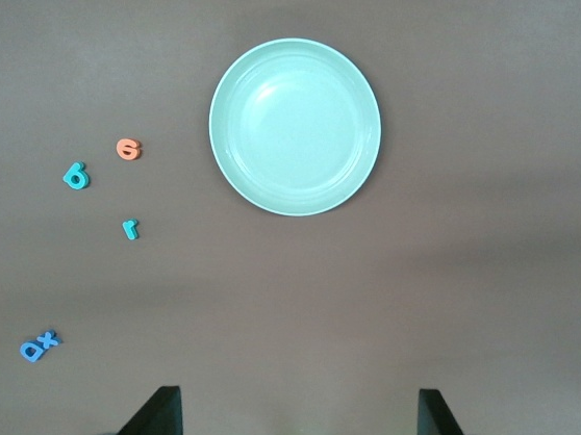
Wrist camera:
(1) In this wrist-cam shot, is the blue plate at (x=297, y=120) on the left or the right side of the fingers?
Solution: Left
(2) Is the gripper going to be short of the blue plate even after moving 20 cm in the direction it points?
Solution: Yes
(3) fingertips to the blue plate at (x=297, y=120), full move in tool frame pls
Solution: 2.6 cm to the left, 17.9 cm up, 34.1 cm forward
